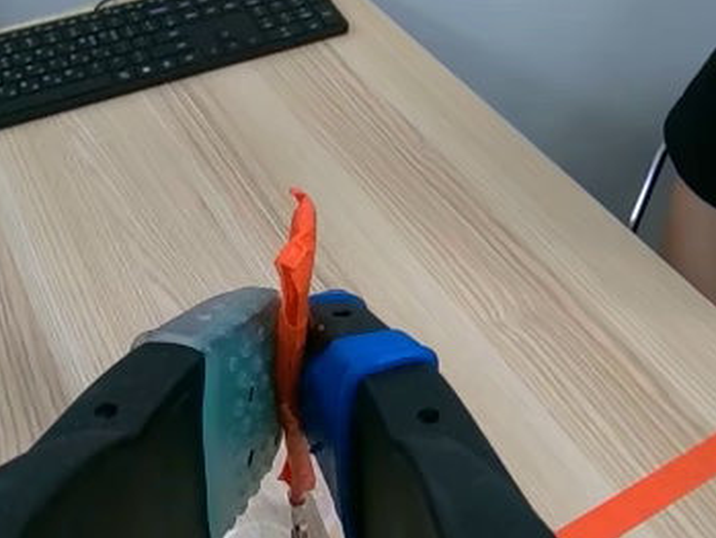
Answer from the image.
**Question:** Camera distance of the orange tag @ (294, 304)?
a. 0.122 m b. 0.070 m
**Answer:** a. 0.122 m

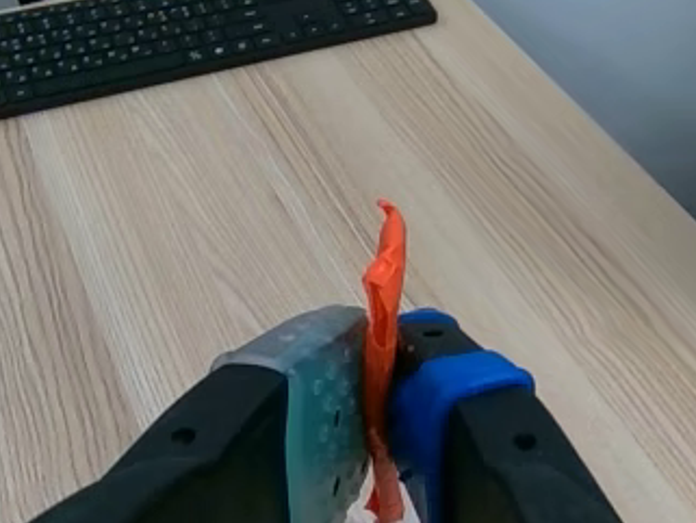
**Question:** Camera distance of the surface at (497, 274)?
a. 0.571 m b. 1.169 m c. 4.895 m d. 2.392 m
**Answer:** a. 0.571 m

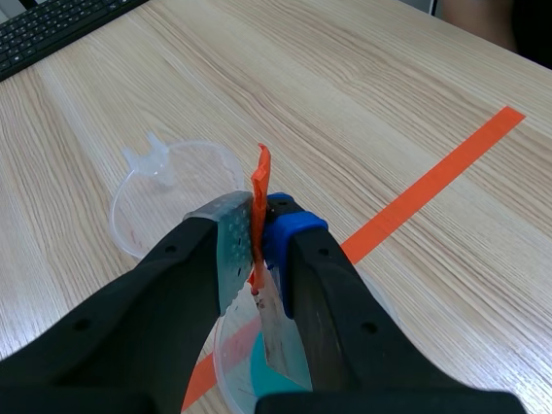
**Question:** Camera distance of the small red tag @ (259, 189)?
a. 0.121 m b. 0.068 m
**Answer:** a. 0.121 m

